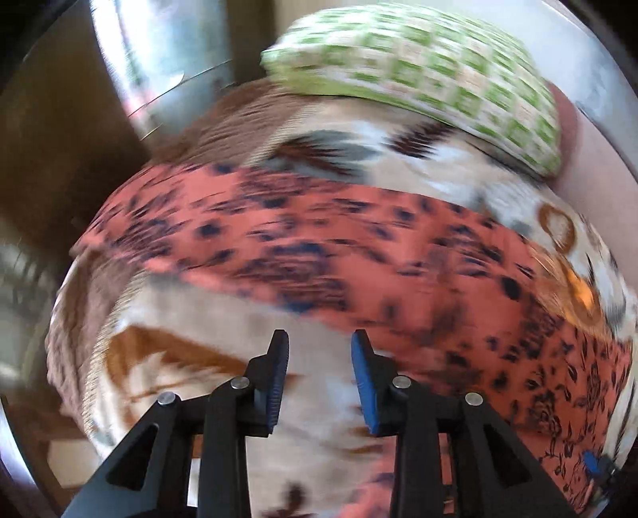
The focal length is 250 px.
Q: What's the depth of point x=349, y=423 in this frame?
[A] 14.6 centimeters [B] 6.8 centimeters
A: A
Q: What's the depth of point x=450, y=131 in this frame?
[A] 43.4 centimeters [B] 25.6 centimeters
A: B
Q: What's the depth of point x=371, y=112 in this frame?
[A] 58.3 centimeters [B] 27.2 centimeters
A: B
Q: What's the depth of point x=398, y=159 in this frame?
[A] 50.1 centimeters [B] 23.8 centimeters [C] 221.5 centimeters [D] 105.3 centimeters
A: B
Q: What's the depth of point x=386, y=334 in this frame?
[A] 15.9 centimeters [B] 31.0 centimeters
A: A
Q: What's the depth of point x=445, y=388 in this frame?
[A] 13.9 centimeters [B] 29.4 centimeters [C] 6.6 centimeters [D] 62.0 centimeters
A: A
